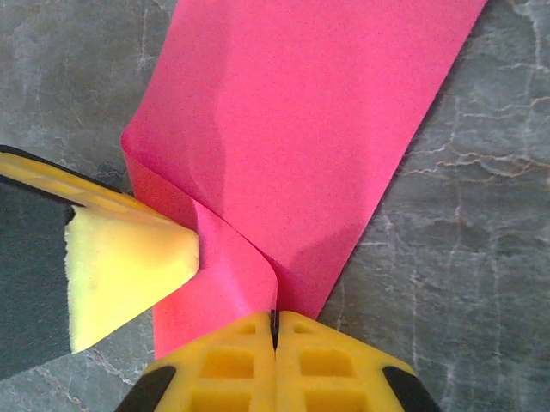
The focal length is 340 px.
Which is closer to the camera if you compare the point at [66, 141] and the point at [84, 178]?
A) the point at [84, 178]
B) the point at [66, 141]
A) the point at [84, 178]

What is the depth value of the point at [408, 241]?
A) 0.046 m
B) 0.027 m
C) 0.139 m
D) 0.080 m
D) 0.080 m

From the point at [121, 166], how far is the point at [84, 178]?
0.016 m.

